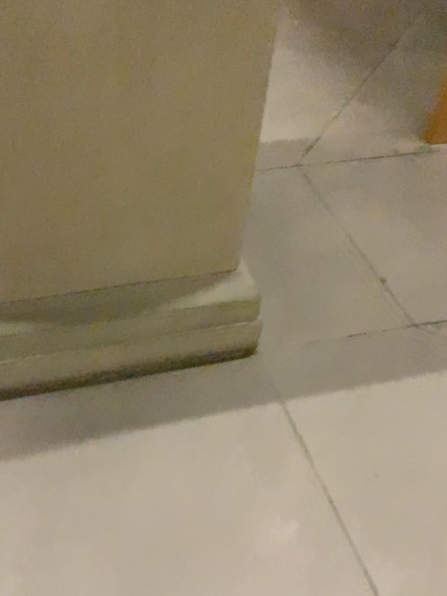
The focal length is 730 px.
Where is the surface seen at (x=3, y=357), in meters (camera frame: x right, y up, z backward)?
(-0.51, -0.14, -1.66)

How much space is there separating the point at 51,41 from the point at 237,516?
1021 millimetres

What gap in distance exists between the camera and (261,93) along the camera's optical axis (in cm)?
149

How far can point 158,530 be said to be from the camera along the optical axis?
1525 mm

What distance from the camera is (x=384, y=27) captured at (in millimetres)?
3735

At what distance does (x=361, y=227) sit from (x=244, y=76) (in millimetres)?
1070

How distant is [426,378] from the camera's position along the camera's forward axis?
194cm

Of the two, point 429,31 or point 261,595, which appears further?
point 429,31

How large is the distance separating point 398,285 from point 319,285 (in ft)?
0.80

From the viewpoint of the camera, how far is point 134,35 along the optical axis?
1.31m

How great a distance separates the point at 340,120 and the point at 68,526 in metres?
2.04

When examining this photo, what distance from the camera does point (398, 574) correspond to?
4.97 ft

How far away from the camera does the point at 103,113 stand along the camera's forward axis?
1397 millimetres

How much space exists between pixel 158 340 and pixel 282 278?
526 mm

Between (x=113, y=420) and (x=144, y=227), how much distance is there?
18.4 inches

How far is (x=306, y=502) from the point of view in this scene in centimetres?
162

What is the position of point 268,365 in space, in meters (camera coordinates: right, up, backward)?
(0.12, -0.17, -1.91)

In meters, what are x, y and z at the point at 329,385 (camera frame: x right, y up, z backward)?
(0.27, -0.23, -1.89)

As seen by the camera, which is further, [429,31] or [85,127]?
[429,31]

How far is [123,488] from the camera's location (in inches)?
62.6
